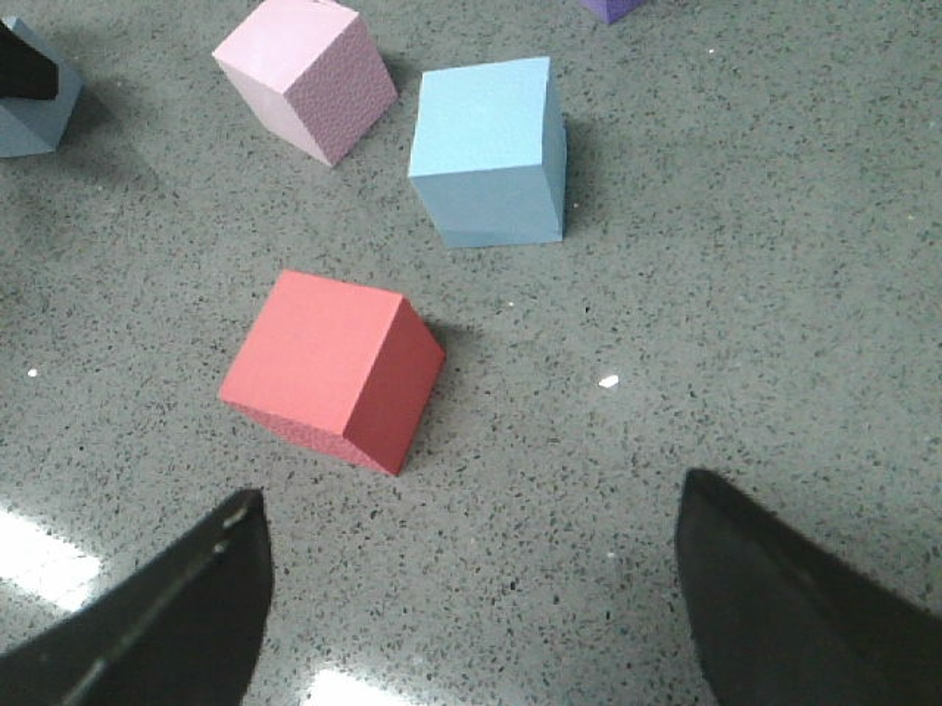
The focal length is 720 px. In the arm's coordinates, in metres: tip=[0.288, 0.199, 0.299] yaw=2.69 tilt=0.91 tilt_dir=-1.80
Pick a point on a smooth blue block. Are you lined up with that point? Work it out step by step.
Smooth blue block: pixel (489, 146)
Going straight down, the gripper lands at: (621, 660)
Offset right in the picture ≈ -0.024 m
Offset up in the picture ≈ 0.194 m
Picture right, in the arm's axes = (cos(yaw), sin(yaw)) = (cos(2.69), sin(2.69)) = (-0.900, 0.436)
Picture up, in the arm's axes = (-sin(yaw), cos(yaw)) = (-0.436, -0.900)
Move = offset right × picture right + offset up × picture up = -0.024 × (-0.900, 0.436) + 0.194 × (-0.436, -0.900) = (-0.063, -0.185) m
Target = tip + move = (0.288, 0.199) + (-0.063, -0.185) = (0.225, 0.014) m
Length of the move = √((-0.063)² + (-0.185)²) = 0.195 m
Lined up (within 0.02 m)? 0.195 ≥ 0.02, so no
